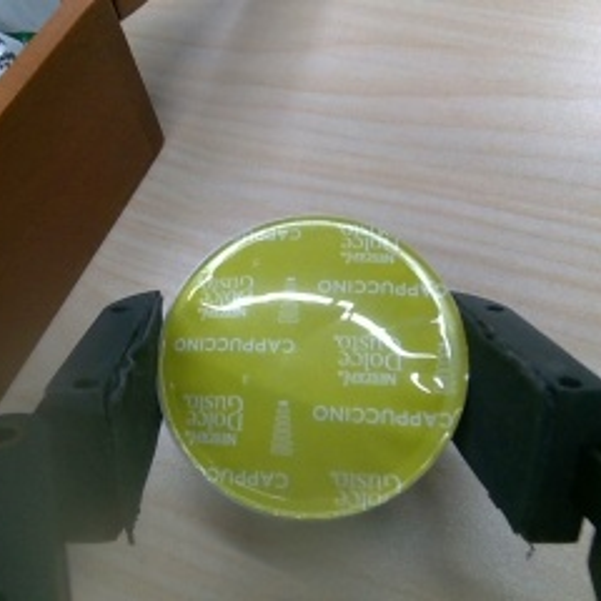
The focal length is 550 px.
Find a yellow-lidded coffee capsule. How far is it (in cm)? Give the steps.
Location: (314, 344)
Edges: (161, 368), (467, 368)
Size in the image = 467 - 161 = 306 px
True size: about 4.5 cm
Distance = focal length * true size / size in the image = 550 * 4.5 / 306 = 8.1 cm
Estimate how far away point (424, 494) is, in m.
0.117
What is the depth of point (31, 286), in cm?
13.5
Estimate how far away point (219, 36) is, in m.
0.187
